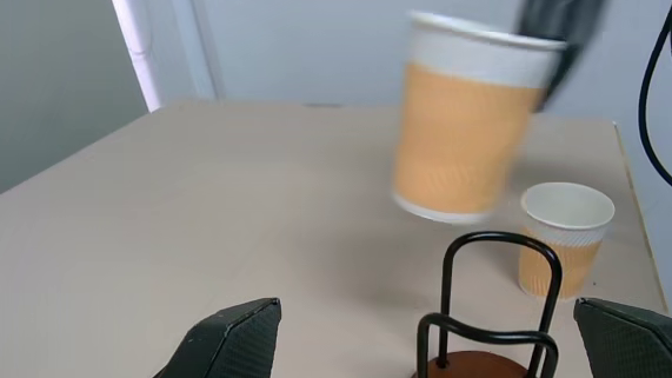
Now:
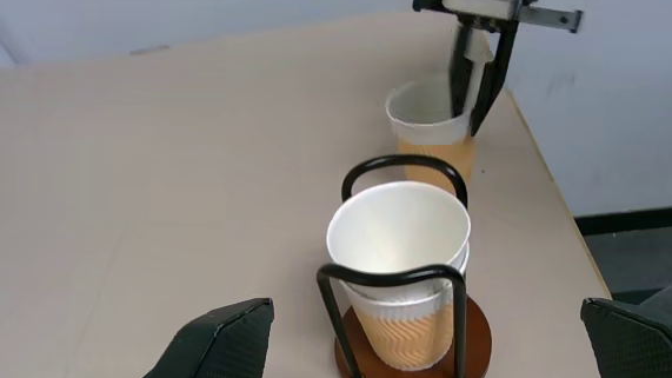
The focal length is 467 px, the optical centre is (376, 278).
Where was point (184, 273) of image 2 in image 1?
[291, 291]
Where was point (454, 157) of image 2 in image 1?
[571, 260]
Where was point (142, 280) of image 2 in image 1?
[255, 286]
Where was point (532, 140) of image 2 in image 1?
[654, 267]
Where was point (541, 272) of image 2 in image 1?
out of view
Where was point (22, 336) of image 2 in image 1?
[147, 300]
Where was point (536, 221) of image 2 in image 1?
hidden
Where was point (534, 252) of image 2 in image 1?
hidden
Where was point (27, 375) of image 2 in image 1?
[139, 332]
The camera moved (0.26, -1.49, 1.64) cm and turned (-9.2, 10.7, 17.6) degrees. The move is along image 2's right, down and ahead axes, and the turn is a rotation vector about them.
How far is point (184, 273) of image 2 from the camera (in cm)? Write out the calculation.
In image 1: (291, 291)
Lens distortion: small
With the camera's turn undone = (291, 291) rotated by (9.2, -10.7, -17.6) degrees = (194, 256)
Shift in y = 256 − 273 = -17 px
Pixels from centre = 256 − 278 = -22 px
Depth = (focal length × move down − pixels from centre × move ahead) ÷ shift = (467 × (-1.49) − (-22) × 1.64) ÷ (-17) = (-695.83 − (-36.08)) ÷ (-17) = -659.75 ÷ (-17) = 38.8 cm
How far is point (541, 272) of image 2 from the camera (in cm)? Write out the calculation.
In image 1: out of view, so can't triangulate
Estimated depth ≈ 33.8 cm
